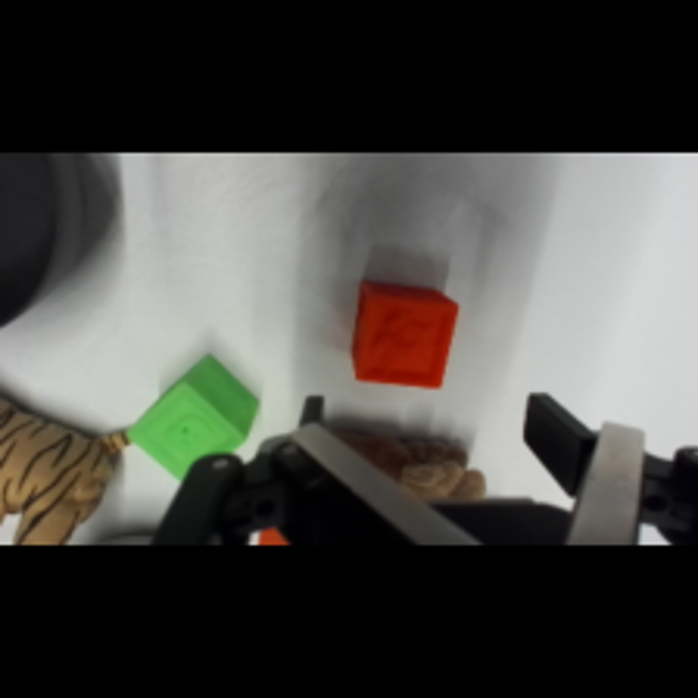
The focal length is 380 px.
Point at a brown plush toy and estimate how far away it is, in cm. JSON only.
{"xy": [54, 475], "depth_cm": 24.7}
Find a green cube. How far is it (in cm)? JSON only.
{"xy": [207, 412], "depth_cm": 23.7}
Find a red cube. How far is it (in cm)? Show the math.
Pixel: (403, 334)
Endpoints: (355, 330), (451, 341)
Span in pixels = √((451 - 355)² + (341 - 330)²) = 97 px
Real span ≈ 5.7 cm
Depth = focal length · real span / span in pixels = 380 · 5.7 / 97 = 22.3 cm
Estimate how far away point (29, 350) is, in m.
0.269
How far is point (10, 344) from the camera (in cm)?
26.7
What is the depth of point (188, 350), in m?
0.272
